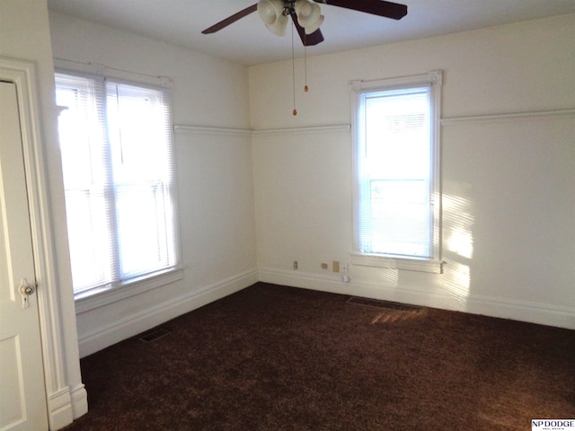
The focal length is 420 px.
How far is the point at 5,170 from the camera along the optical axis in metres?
2.28

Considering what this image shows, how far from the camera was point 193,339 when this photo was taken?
12.2 ft

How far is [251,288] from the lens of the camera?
17.0 ft

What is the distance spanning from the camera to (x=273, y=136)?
514cm

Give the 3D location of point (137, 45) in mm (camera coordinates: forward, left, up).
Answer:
(3816, 1355, 1542)

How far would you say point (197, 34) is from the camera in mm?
3834

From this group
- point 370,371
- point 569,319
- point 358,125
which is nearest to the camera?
point 370,371

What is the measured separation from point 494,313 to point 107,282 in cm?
359

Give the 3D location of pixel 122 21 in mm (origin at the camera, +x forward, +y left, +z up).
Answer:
(3455, 1352, 1587)

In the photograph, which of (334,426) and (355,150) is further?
(355,150)

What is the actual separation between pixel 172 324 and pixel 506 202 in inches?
133

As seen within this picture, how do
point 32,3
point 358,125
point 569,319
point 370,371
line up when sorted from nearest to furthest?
point 32,3 → point 370,371 → point 569,319 → point 358,125

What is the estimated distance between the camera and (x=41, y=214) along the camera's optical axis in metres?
2.42

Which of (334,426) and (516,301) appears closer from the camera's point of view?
(334,426)

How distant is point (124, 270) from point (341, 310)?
7.10 ft

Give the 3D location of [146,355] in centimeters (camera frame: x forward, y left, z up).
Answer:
(346, 116, -115)

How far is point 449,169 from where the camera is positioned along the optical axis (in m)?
4.14

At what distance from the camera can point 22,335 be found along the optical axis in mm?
2387

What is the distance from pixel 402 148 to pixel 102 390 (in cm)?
344

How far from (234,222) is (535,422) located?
351cm

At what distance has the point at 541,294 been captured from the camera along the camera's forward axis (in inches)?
152

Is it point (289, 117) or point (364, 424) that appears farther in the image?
point (289, 117)

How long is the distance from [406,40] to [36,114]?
133 inches
